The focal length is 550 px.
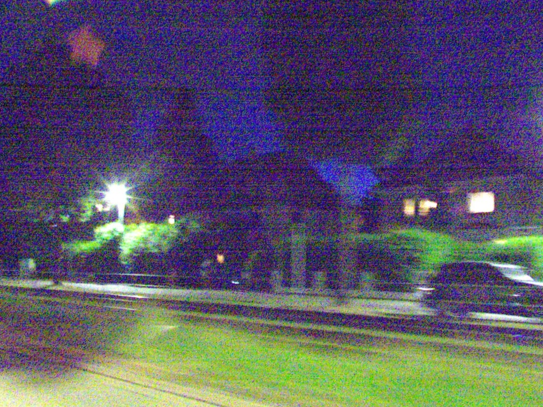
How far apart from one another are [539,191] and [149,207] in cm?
3448

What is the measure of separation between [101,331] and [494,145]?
33.3 metres

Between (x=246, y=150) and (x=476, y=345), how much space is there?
43.0 metres

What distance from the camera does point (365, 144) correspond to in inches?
664

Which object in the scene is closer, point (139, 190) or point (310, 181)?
point (310, 181)

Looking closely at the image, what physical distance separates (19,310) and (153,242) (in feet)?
75.2

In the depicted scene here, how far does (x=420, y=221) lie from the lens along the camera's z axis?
28108 millimetres

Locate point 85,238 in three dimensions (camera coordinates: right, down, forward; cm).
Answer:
(-1761, 331, 5263)

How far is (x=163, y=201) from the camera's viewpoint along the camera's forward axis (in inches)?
2121

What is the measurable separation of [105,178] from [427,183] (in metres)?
18.4

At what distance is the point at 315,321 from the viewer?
1322 cm

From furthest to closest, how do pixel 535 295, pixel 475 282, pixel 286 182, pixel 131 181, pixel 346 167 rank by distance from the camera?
pixel 131 181, pixel 286 182, pixel 346 167, pixel 475 282, pixel 535 295

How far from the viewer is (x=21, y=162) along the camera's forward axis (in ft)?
96.4

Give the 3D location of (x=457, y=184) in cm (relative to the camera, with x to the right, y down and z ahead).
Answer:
(1101, -109, 3212)

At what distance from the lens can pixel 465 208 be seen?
32044 millimetres

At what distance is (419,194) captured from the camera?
112 feet

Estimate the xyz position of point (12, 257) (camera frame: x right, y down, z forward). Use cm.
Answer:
(-2689, 553, 5774)

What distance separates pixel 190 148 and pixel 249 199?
10684 millimetres

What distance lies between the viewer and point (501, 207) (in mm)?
30481

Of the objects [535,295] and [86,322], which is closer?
[86,322]

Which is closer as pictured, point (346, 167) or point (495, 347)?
point (495, 347)

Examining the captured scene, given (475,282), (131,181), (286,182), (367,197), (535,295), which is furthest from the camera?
(367,197)

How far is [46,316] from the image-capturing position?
35.6 feet
